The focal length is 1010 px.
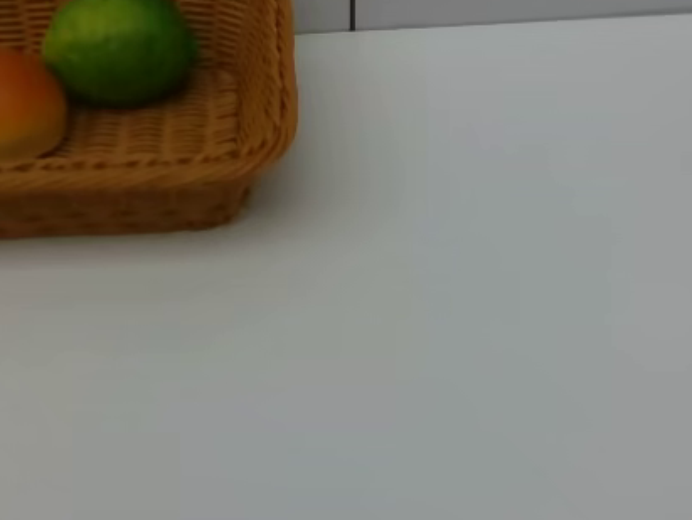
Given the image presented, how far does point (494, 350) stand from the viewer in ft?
1.572

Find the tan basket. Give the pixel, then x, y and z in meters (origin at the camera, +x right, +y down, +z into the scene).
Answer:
[17, 201], at (-0.162, -0.029, 0.496)

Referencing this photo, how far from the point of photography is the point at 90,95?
1.896 ft

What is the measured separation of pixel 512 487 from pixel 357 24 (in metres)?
0.348

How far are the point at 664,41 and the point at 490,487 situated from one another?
34.9cm

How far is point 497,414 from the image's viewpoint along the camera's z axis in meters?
0.453

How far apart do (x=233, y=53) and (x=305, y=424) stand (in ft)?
0.872

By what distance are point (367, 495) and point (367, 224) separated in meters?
0.167

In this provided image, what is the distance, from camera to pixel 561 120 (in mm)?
600

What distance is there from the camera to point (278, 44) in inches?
21.65

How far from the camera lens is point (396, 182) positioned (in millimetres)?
566

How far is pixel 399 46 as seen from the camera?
659 millimetres

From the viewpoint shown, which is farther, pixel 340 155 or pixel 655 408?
pixel 340 155

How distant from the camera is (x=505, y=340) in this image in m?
0.483

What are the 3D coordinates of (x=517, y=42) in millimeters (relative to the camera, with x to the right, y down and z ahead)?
(107, -136, 656)

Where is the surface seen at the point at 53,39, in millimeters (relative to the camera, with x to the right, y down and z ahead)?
(-163, -122, 563)

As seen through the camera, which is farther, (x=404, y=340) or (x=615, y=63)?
(x=615, y=63)

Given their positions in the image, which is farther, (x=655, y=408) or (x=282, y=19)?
(x=282, y=19)
